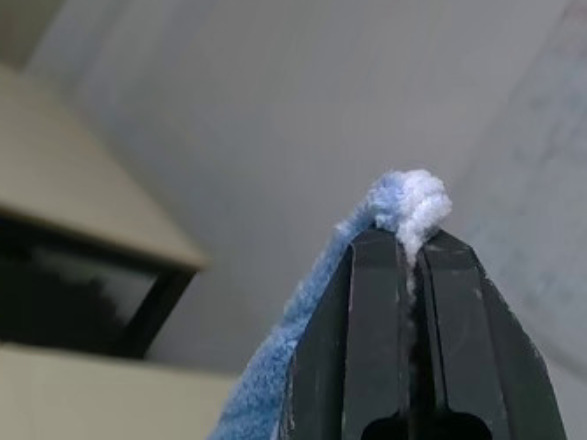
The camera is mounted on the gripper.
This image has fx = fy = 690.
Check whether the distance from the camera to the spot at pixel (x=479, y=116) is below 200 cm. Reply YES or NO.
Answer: YES.
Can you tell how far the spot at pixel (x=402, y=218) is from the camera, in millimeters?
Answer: ~123 mm.
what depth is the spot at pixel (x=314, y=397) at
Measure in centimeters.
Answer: ~8.8 cm.
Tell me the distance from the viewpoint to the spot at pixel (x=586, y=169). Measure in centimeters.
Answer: ~89.8 cm.
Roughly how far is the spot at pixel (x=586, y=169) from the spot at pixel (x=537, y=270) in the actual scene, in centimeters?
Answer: ~15.1 cm.
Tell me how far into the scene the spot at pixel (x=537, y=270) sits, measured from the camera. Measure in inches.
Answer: ~36.0 in.
